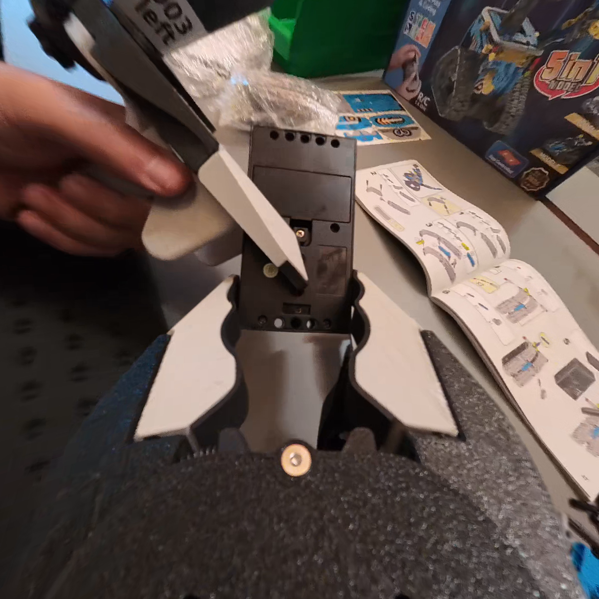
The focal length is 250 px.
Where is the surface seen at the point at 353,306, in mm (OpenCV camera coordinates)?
(28, 3, 129)

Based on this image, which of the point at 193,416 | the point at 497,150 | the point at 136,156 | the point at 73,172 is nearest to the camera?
the point at 193,416

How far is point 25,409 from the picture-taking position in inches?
5.44

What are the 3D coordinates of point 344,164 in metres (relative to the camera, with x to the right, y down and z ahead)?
(0.024, -0.071, 0.133)

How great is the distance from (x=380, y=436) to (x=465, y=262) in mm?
252

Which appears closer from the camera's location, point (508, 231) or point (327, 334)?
point (327, 334)

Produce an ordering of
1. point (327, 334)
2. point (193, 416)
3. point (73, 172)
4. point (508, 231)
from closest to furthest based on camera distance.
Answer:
point (193, 416) → point (73, 172) → point (327, 334) → point (508, 231)

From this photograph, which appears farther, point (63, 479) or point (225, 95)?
point (225, 95)

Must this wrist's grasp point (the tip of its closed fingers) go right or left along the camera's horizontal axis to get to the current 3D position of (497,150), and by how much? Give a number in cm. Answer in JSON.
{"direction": "right", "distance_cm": 28.3}

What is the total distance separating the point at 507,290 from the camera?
25.0cm

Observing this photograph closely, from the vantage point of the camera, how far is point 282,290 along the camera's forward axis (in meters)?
0.124

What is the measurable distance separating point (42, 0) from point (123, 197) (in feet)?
0.298

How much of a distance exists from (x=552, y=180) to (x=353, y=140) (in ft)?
1.204

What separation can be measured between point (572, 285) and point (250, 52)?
1.624 feet

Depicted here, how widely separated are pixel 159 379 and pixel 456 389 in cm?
8.5

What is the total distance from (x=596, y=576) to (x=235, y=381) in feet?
0.882

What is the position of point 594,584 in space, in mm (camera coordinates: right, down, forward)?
(182, 177, 156)

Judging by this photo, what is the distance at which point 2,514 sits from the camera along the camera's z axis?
0.391 feet

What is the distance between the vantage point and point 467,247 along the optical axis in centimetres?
26.0

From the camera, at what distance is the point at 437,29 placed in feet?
1.121

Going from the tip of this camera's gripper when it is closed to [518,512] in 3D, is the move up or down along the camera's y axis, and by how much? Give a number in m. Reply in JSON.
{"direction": "down", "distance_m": 0.055}

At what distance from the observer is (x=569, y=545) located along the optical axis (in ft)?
0.566

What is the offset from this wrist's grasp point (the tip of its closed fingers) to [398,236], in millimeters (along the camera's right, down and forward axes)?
(101, -49, 104)

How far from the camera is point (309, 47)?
1.169ft

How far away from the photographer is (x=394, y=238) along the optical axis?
27.6cm

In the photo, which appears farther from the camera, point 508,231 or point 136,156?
point 508,231

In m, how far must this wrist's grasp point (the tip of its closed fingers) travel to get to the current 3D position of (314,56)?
0.410
